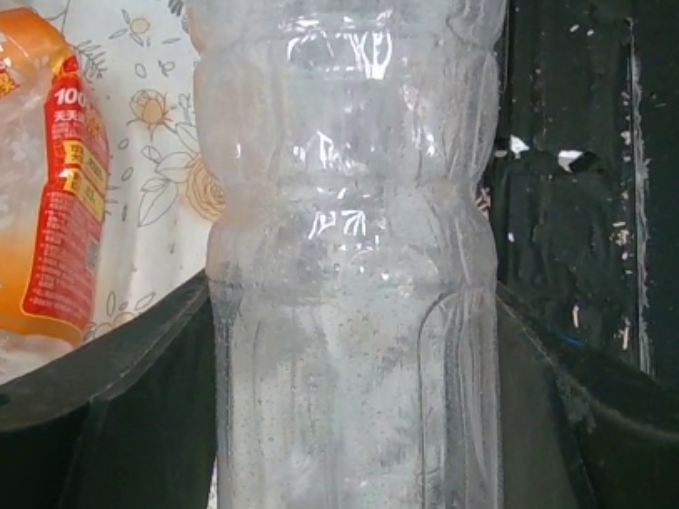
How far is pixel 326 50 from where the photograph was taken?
9.5cm

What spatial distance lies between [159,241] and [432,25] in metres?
0.225

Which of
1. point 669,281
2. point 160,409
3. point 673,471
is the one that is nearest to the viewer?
point 673,471

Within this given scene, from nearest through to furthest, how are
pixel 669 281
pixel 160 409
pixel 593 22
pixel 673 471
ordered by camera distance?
pixel 673 471 → pixel 160 409 → pixel 669 281 → pixel 593 22

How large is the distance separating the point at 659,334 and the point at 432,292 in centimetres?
23.4

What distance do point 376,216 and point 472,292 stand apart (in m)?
0.021

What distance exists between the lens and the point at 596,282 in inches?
11.88

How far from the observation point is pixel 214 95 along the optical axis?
0.107 m

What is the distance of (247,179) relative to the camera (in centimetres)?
10.3

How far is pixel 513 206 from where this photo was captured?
12.31 inches

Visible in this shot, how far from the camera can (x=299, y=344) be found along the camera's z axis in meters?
0.102

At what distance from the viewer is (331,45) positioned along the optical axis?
9.5 cm

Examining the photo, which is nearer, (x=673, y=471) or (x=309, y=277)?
(x=673, y=471)

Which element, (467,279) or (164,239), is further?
(164,239)

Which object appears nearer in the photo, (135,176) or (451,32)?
(451,32)

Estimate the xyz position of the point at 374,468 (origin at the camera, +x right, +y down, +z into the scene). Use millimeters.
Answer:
(5, 32, 101)

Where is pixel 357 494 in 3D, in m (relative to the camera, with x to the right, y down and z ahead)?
(0.003, 0.036, 0.102)

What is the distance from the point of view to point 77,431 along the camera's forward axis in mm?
68

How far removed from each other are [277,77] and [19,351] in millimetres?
178

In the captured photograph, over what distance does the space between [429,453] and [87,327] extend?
21.1 centimetres

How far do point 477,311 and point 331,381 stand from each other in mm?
27

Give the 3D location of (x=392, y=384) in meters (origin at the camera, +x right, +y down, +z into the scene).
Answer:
(0.008, 0.019, 0.100)

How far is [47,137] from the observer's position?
25.3 centimetres
